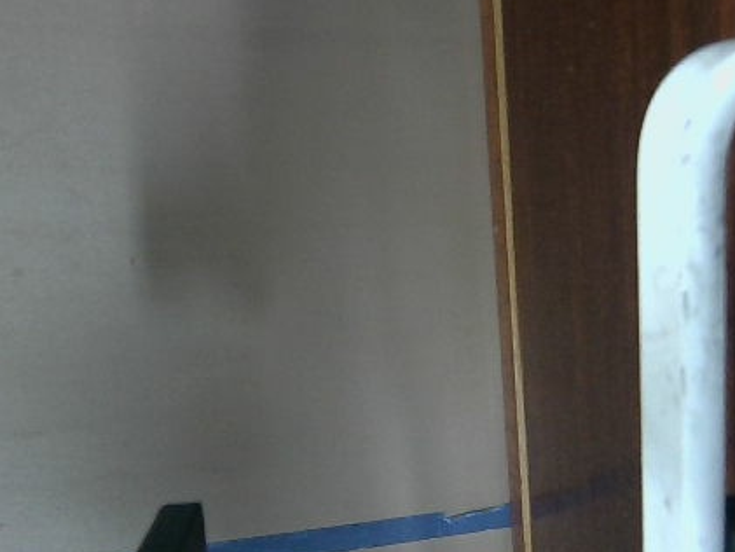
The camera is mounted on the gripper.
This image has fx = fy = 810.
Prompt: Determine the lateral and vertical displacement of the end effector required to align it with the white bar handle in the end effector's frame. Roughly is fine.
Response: 3 cm right and 8 cm up, roughly.

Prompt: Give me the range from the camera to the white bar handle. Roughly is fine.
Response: The depth is 12 cm.

